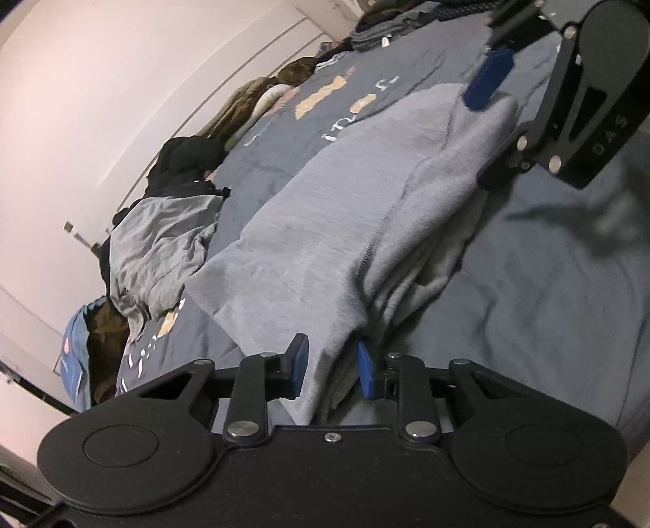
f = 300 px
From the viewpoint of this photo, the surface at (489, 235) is 18.1cm away.
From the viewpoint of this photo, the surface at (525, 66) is 24.6cm away.
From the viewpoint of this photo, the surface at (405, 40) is 62.5cm away.
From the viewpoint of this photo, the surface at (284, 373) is 10.5cm away.
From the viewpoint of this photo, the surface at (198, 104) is 145.5cm away.
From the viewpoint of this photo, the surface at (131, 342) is 63.1cm away.
